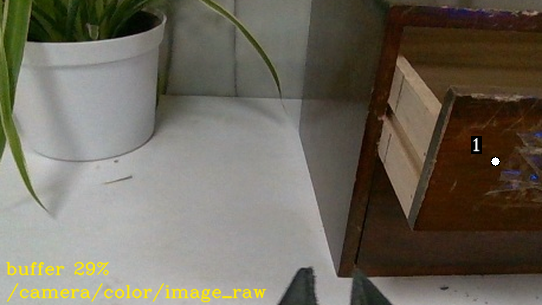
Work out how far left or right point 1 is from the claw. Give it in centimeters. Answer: right by 9.1 centimeters
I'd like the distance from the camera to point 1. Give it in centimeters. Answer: 22.3 centimeters
